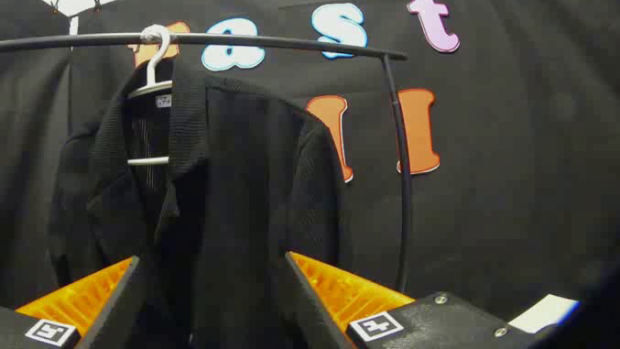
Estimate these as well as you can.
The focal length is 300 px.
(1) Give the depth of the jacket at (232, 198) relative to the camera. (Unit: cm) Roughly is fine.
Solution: 27 cm, roughly.
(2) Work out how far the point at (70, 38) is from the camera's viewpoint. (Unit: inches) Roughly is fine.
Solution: Approximately 10 in.
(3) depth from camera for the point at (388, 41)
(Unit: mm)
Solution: Depth: 889 mm.
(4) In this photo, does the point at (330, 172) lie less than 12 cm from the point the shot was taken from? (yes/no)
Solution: No
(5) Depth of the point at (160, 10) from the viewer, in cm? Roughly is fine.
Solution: Around 91 cm.
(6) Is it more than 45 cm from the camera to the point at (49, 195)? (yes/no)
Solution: Yes
